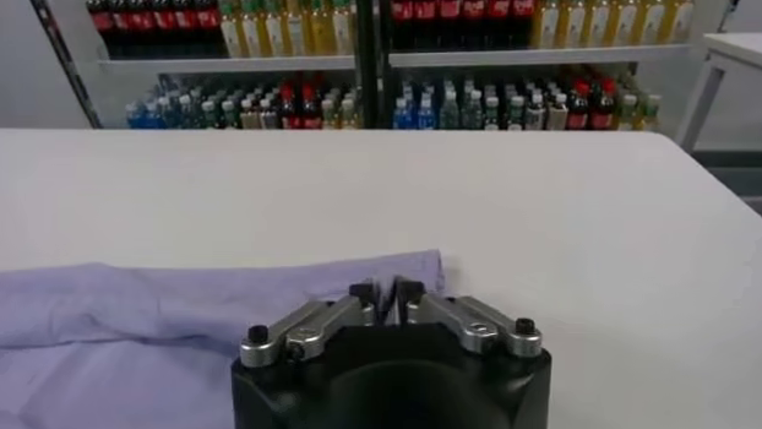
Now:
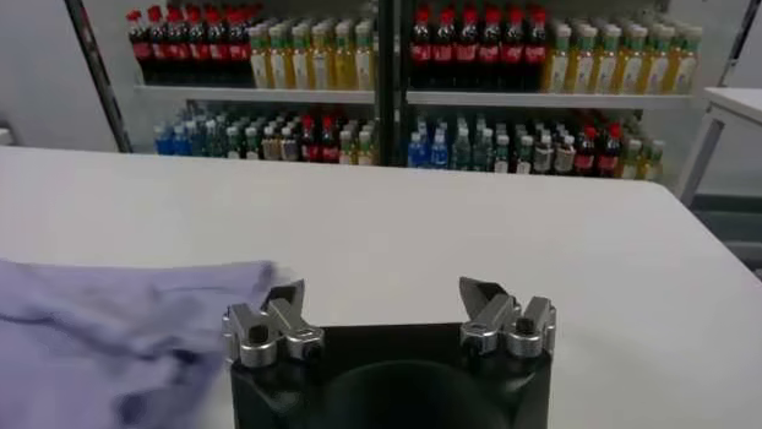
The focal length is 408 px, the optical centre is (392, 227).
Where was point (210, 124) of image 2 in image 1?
[184, 99]
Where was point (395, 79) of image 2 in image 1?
[376, 42]
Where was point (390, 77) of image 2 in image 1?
[371, 42]
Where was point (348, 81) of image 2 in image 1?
[327, 46]
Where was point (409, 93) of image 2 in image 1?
[392, 56]
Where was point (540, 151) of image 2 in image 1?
[532, 111]
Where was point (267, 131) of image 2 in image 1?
[245, 104]
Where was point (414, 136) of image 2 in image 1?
[400, 102]
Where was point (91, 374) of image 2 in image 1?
[23, 380]
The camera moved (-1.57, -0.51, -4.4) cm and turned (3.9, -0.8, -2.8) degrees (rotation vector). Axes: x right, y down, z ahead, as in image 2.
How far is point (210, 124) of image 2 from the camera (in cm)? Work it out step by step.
Match in image 1: (184, 99)
Lens distortion: small
With the camera's turn undone = (184, 99) rotated by (-3.9, 0.8, 2.8) degrees = (201, 120)
Parallax in x = 201 - 210 = -9 px, too small to triangulate
Depth ≈ 148.5 cm
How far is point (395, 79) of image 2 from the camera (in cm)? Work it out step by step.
Match in image 1: (376, 42)
Lens distortion: small
With the camera's turn undone = (376, 42) rotated by (-3.9, 0.8, 2.8) degrees = (390, 74)
Parallax in x = 390 - 395 = -5 px, too small to triangulate
Depth ≈ 124.6 cm
